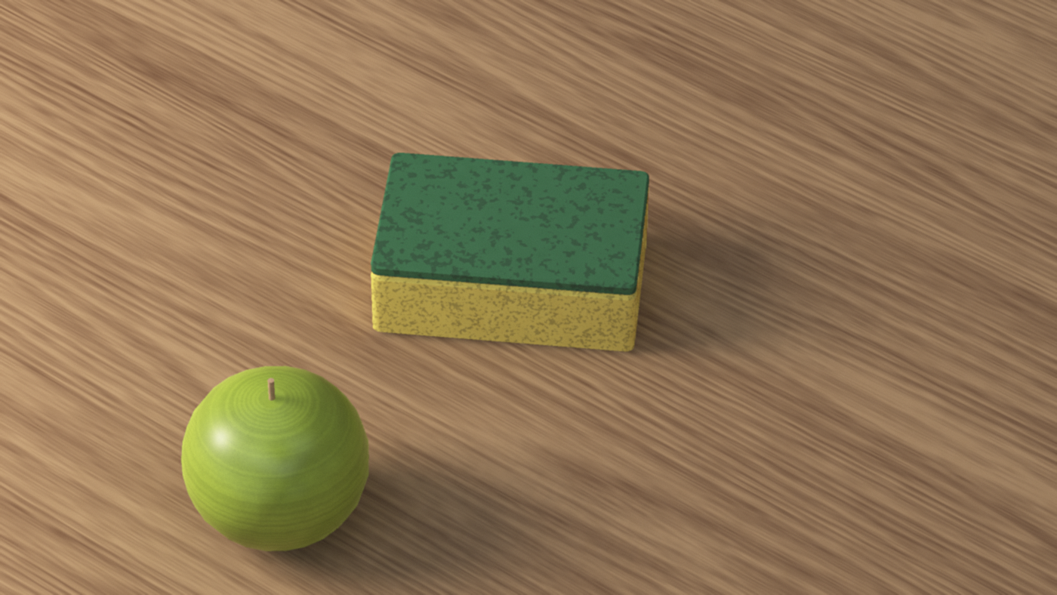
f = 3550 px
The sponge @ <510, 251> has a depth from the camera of 150 centimeters.
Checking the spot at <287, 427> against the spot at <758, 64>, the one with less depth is the spot at <287, 427>.
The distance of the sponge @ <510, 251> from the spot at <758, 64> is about 21 centimeters.
